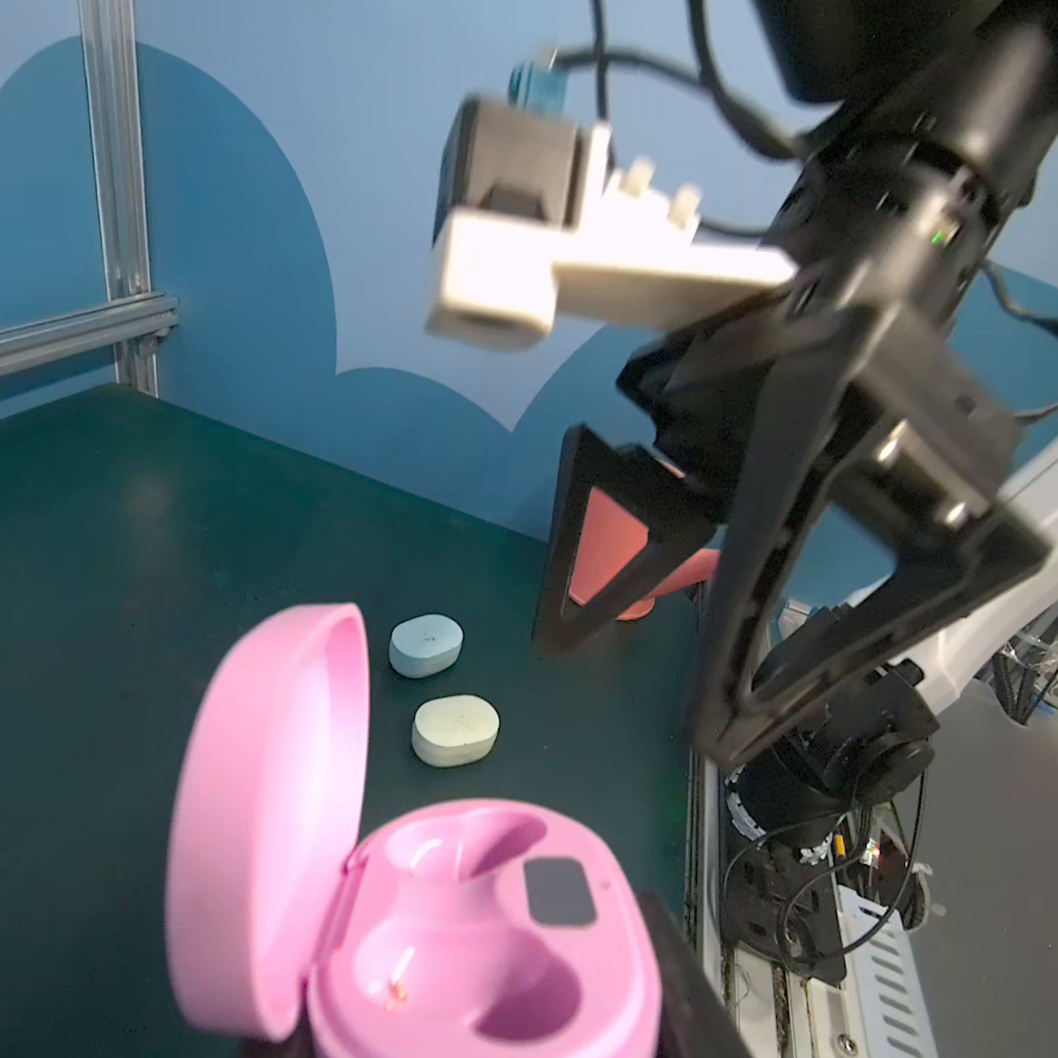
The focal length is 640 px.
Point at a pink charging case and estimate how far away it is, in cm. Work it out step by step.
Location: (458, 947)
Edge pixels: (171, 842), (603, 842)
Size in pixels = 603 - 171 = 432 px
True size ≈ 5.1 cm
Depth = focal length * true size / size in pixels = 640 * 5.1 / 432 = 7.6 cm
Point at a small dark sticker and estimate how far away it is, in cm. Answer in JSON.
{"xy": [560, 899], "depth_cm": 7.4}
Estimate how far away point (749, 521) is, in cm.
14.0
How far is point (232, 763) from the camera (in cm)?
6.3
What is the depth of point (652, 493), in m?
0.22
